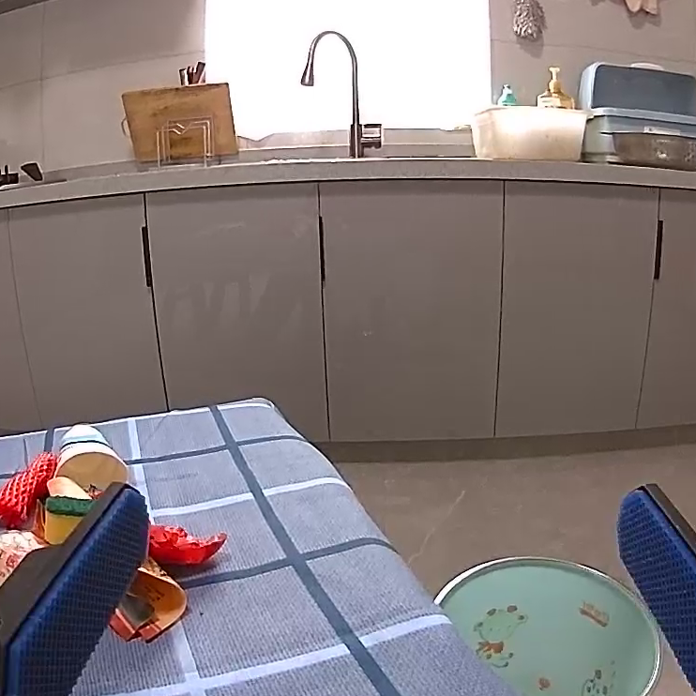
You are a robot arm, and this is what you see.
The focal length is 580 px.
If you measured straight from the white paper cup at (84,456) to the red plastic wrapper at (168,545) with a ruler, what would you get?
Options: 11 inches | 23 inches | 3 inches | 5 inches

5 inches

